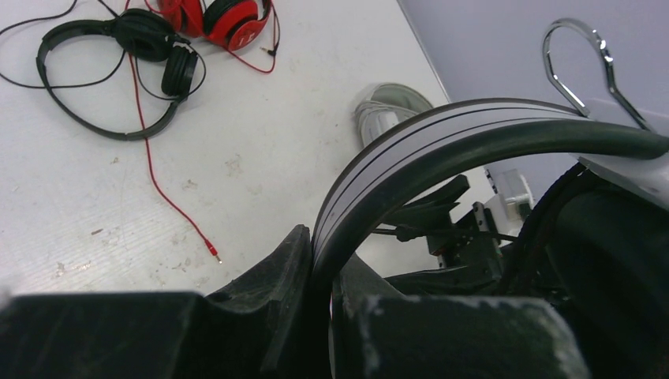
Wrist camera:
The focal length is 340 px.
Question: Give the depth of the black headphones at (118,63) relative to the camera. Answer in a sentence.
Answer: The range from the camera to the black headphones at (118,63) is 18.1 inches.

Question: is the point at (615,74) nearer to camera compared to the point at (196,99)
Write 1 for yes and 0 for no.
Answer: 0

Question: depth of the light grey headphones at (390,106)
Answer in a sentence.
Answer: The light grey headphones at (390,106) has a depth from the camera of 23.4 inches.

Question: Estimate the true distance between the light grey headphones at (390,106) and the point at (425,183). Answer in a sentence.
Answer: The vector from the light grey headphones at (390,106) to the point at (425,183) has a length of 21.2 inches.

